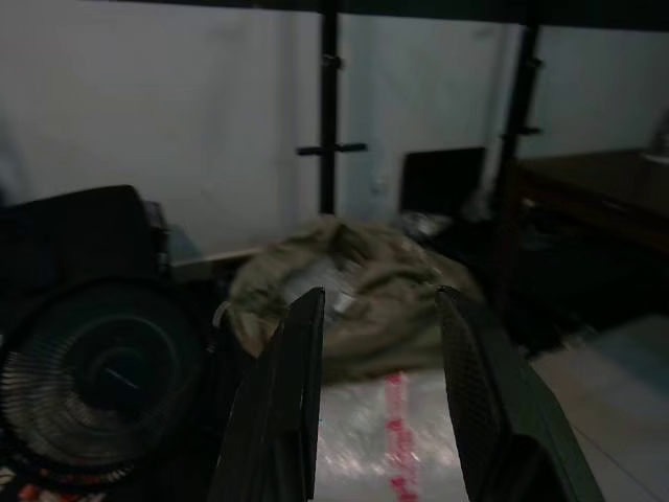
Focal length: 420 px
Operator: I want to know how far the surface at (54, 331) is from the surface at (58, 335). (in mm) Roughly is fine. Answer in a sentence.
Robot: I'd say 8 mm.
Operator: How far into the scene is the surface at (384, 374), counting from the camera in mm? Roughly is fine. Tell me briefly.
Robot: 936 mm from the camera.
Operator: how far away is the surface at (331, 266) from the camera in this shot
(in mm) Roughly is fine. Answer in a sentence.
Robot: That's 1094 mm.
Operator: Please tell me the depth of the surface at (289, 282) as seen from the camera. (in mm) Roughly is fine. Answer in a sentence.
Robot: I'd estimate 1027 mm.
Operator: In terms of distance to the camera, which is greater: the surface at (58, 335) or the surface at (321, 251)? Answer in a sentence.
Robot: The more distant is the surface at (321, 251).
